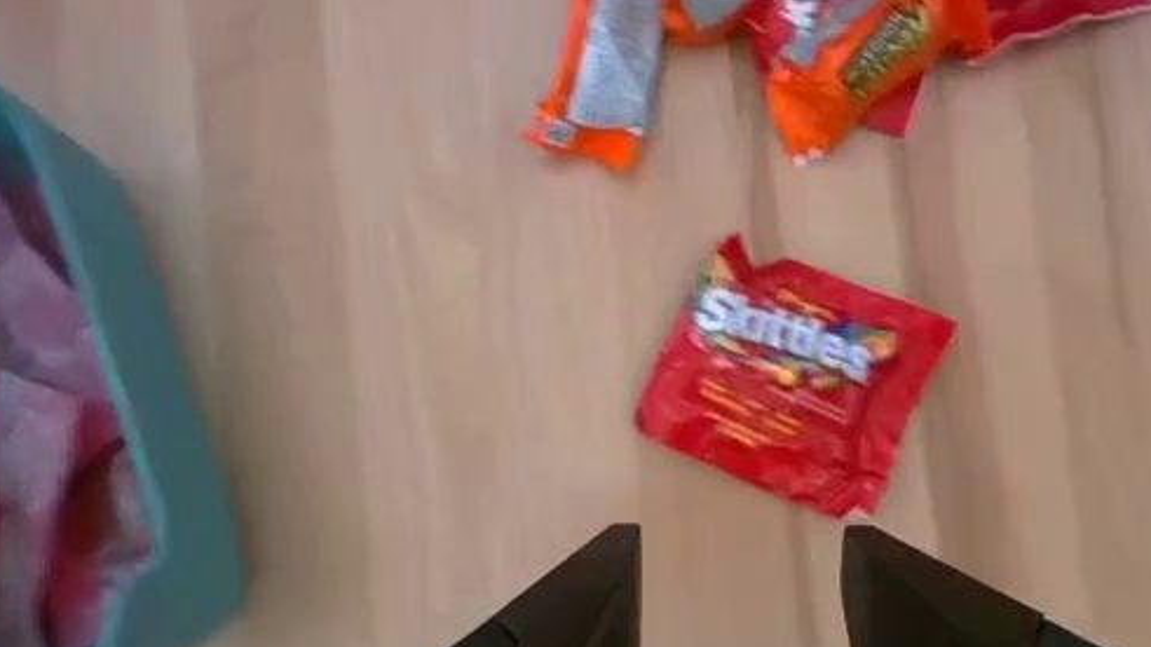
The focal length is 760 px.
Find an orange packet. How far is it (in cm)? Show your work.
Pixel: (594, 106)
Edge pixels: (560, 61), (652, 88)
Apparent size = √((652 - 560)² + (88 - 61)²) = 96 px
Physical size ≈ 3.1 cm
Depth = focal length · physical size / apparent size = 760 · 3.1 / 96 = 24.5 cm
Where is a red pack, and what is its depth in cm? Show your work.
Pixel: (802, 357)
Edge pixels: (675, 325), (905, 424)
Apparent size = √((905 - 675)² + (424 - 325)²) = 250 px
Physical size ≈ 8.1 cm
Depth = focal length · physical size / apparent size = 760 · 8.1 / 250 = 24.6 cm
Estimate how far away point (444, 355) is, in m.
0.26
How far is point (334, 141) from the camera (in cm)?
26.6
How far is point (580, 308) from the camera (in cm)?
25.8
